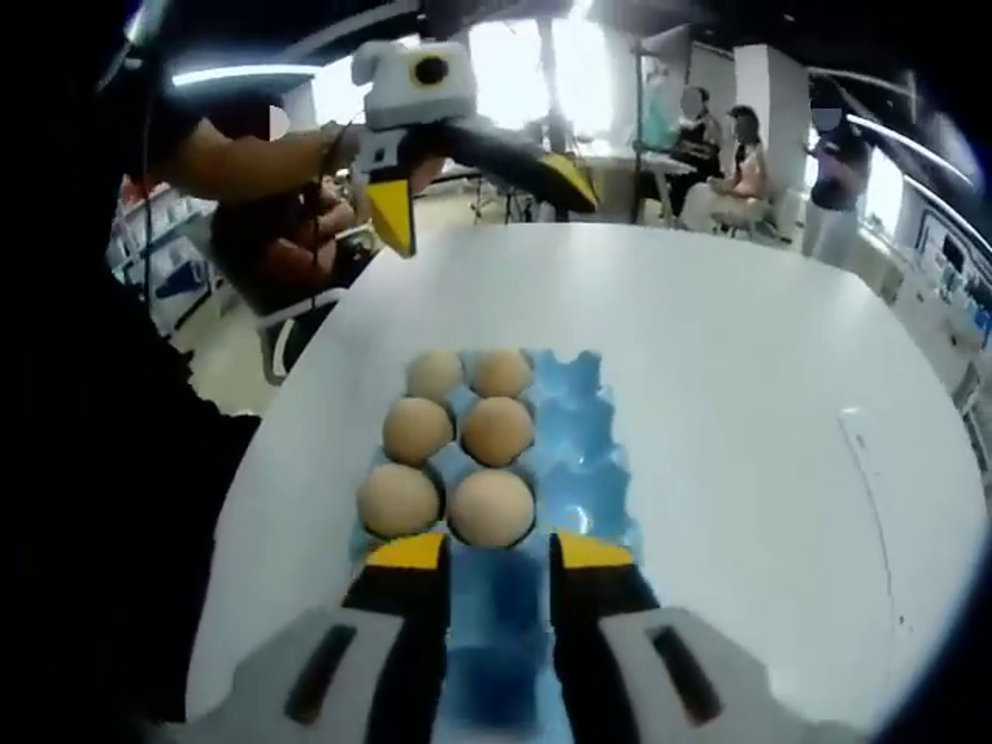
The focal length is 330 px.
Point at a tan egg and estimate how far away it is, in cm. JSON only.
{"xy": [419, 427], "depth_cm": 17.0}
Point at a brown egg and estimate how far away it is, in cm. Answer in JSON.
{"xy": [498, 430], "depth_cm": 16.7}
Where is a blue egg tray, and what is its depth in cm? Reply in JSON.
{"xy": [493, 597], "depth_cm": 12.1}
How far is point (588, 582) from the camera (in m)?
0.074
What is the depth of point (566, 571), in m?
0.081
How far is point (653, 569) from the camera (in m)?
0.143
